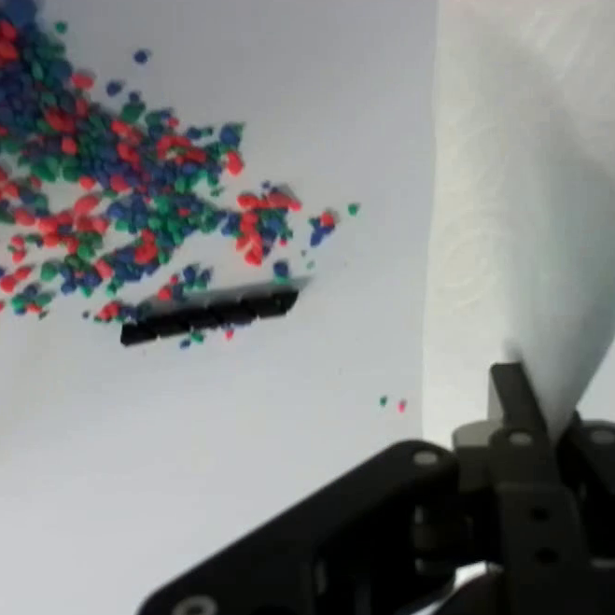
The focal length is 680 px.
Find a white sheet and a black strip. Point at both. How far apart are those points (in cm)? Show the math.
White sheet: pixel (532, 173), depth ~ 15.3 cm
Black strip: pixel (209, 314), depth ~ 30.7 cm
Difference across the image ~ 12.0 cm
Depth difference = 30.7 - 15.3 = 15.4 cm
Straight-line distance = sqrt(difference across the image**2 + depth difference**2) = sqrt(12.0**2 + 15.4**2) = 19.5 cm
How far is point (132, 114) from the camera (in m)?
0.268
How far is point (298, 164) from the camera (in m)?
0.300
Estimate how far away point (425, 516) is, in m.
0.117
